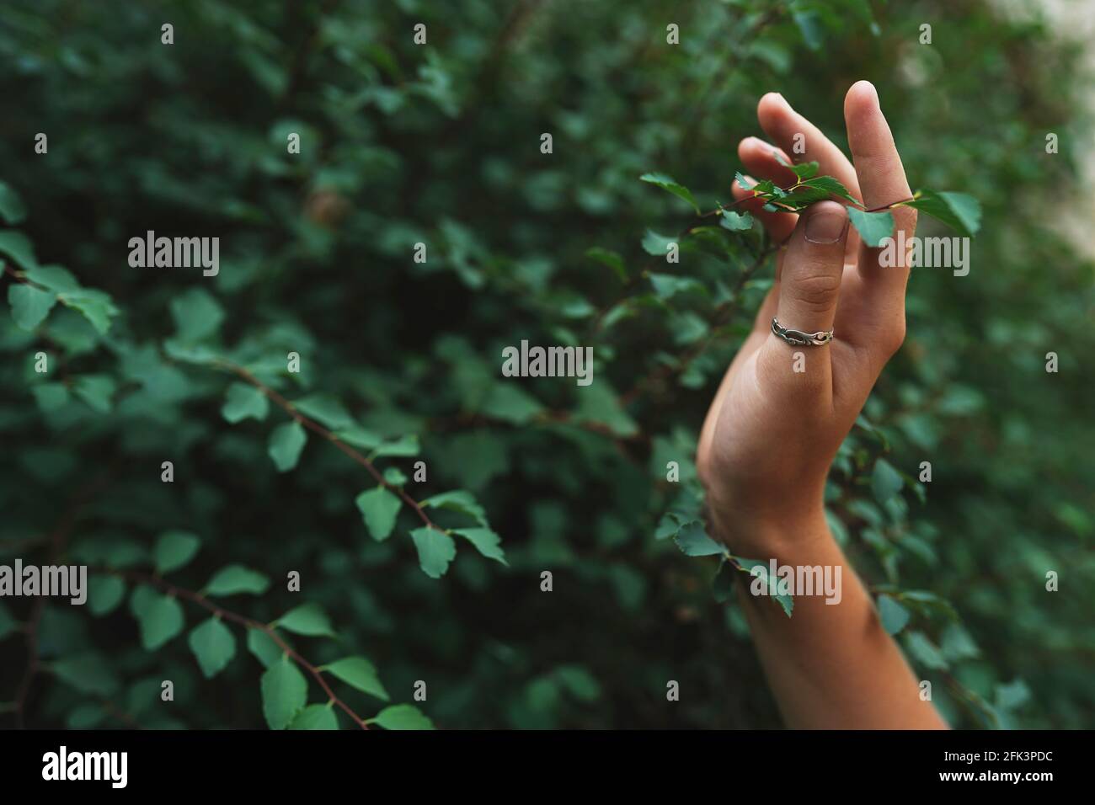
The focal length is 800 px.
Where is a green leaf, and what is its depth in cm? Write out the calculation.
Location: (951, 210)
Edges: (916, 196), (980, 221)
Apparent span = √((980 − 916)² + (221 − 196)²) = 69 px
True span ≈ 2.4 cm
Depth = focal length × true span ÷ apparent span = 800 × 2.4 ÷ 69 = 27.8 cm
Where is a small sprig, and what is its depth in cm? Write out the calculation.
Location: (857, 212)
Edges: (737, 182), (980, 219)
Apparent span = √((980 − 737)² + (219 − 182)²) = 246 px
True span ≈ 8.5 cm
Depth = focal length × true span ÷ apparent span = 800 × 8.5 ÷ 246 = 27.6 cm
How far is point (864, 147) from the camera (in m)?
0.289
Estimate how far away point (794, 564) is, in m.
0.350
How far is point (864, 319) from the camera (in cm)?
31.1
